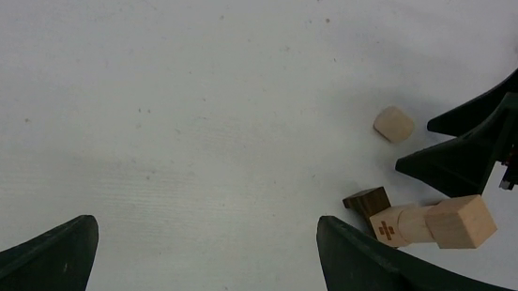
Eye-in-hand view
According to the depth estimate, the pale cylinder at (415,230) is 297 millimetres from the camera.
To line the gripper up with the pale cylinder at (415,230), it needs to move 166 millimetres to the right.
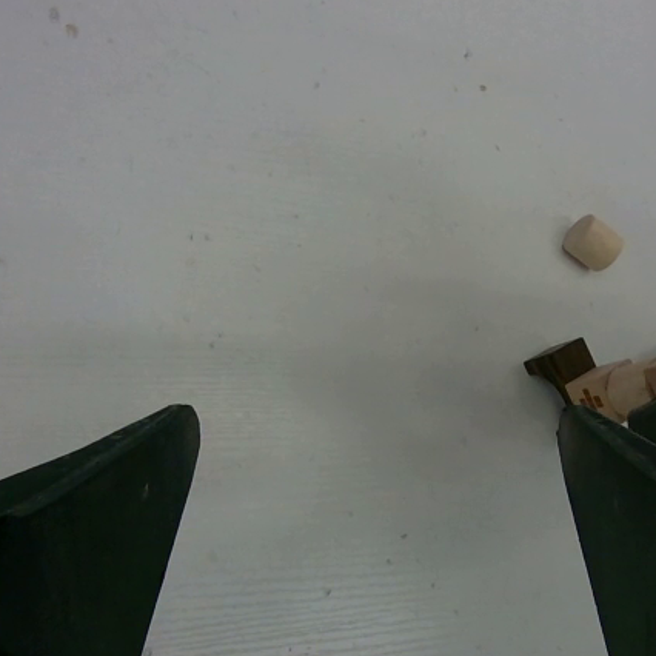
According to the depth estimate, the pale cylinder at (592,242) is 410 millimetres from the camera.
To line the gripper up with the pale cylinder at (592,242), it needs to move 137 millimetres to the right.
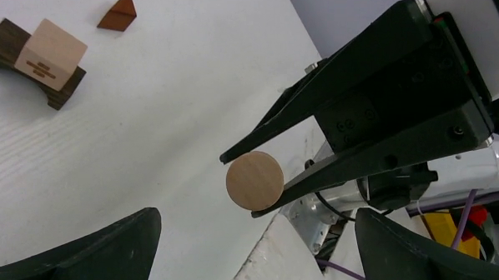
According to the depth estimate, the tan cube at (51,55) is 218 millimetres from the camera.
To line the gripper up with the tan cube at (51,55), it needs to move 141 millimetres to the left.
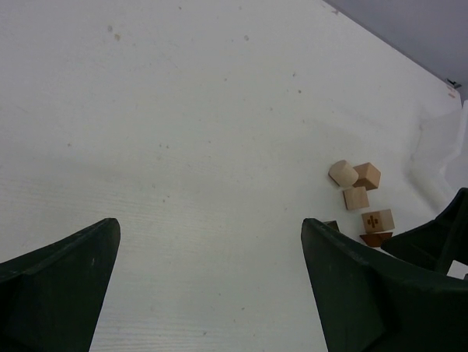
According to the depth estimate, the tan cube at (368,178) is 439 millimetres from the camera.
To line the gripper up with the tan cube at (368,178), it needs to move 221 millimetres to the right.
